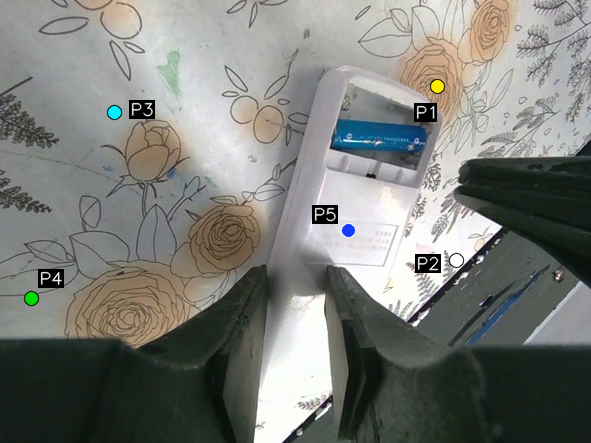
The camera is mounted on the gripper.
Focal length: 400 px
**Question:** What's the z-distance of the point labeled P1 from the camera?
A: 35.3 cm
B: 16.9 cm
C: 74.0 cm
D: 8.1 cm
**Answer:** B

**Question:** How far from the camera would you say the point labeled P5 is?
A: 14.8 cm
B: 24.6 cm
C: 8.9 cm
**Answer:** A

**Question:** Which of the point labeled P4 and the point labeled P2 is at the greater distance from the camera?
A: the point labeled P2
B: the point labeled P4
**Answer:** A

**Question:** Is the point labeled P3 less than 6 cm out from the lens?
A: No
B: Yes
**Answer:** A

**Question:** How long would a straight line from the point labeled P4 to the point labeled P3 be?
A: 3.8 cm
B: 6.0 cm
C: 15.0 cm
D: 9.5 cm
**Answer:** B

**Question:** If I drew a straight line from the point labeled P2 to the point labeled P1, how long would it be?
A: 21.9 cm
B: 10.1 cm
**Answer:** B

